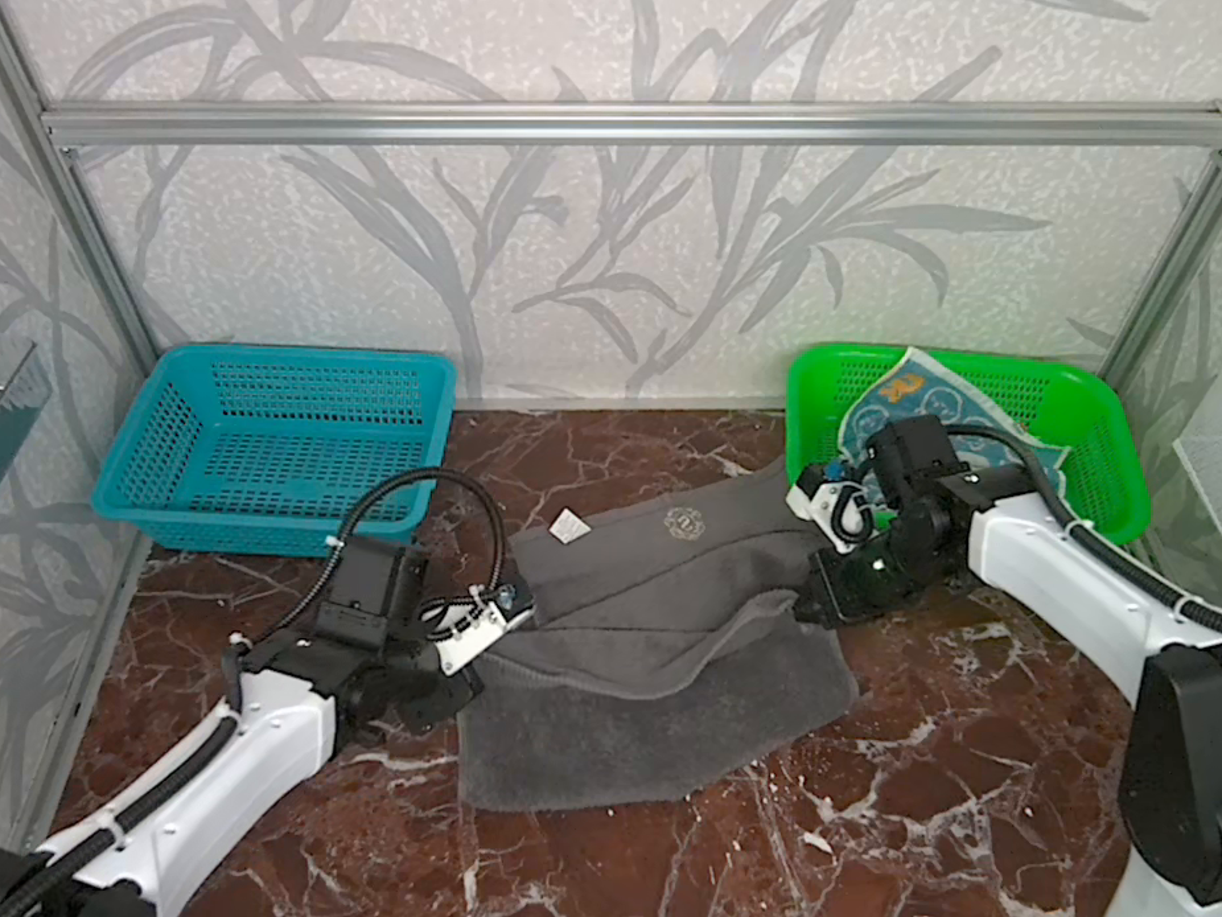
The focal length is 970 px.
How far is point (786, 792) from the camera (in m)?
0.919
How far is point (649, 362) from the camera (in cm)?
123.5
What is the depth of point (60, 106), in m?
0.958
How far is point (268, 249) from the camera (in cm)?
109.9
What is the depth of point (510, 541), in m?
1.098
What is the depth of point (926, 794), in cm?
92.1
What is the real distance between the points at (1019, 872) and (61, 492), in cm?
102.4
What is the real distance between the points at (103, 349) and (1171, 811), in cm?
111.9
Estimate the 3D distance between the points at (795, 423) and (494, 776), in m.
0.510
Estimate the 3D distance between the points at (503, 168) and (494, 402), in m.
0.328
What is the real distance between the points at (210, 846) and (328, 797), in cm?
42.6
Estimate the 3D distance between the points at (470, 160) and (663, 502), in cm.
43.3
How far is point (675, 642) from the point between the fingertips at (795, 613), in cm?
12.6
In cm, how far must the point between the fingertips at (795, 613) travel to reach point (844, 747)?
14.6
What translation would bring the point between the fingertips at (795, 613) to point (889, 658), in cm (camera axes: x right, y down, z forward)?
11.6, 5.8, 8.8
